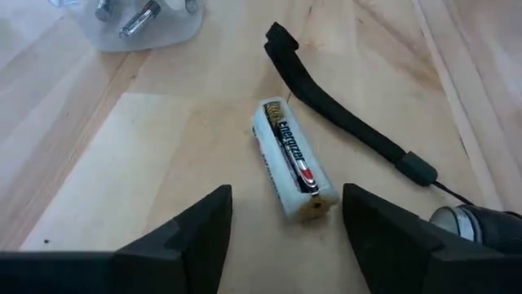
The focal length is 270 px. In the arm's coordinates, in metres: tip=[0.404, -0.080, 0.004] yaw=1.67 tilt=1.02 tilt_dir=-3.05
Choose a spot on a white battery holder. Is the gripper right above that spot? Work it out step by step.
White battery holder: at (293, 160)
Going straight down, the gripper lands at: (287, 196)
Offset right in the picture ≈ 0.002 m
Offset up in the picture ≈ 0.010 m
Picture right, in the arm's axes = (cos(yaw), sin(yaw)) = (cos(1.67), sin(1.67)) = (-0.099, 0.995)
Picture up, in the arm's axes = (-sin(yaw), cos(yaw)) = (-0.995, -0.099)
Move = offset right × picture right + offset up × picture up = 0.002 × (-0.099, 0.995) + 0.010 × (-0.995, -0.099) = (-0.010, 0.001) m
Target = tip + move = (0.404, -0.080) + (-0.010, 0.001) = (0.394, -0.079) m
Length of the move = √((-0.010)² + 0.001²) = 0.010 m
Lined up (within 0.02 m)? 0.010 < 0.02, so yes
